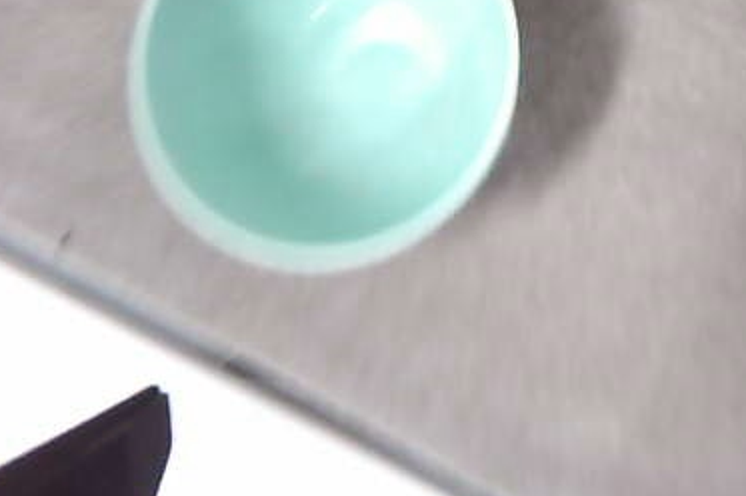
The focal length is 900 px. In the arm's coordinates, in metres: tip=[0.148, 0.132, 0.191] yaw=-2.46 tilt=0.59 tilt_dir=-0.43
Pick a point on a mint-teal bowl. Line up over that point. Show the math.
Mint-teal bowl: at (323, 49)
Spot straight below the gripper: (655, 368)
Offset right in the picture ≈ -0.116 m
Offset up in the picture ≈ 0.111 m
Picture right, in the arm's axes = (cos(yaw), sin(yaw)) = (cos(-2.46), sin(-2.46)) = (-0.777, -0.630)
Picture up, in the arm's axes = (-sin(yaw), cos(yaw)) = (0.630, -0.777)
Move = offset right × picture right + offset up × picture up = -0.116 × (-0.777, -0.630) + 0.111 × (0.630, -0.777) = (0.160, -0.013) m
Goal = tip + move = (0.148, 0.132) + (0.160, -0.013) = (0.308, 0.119) m
Length of the move = √(0.160² + (-0.013)²) = 0.161 m
Lined up before moving (within 0.02 m)? 0.161 ≥ 0.02, so no
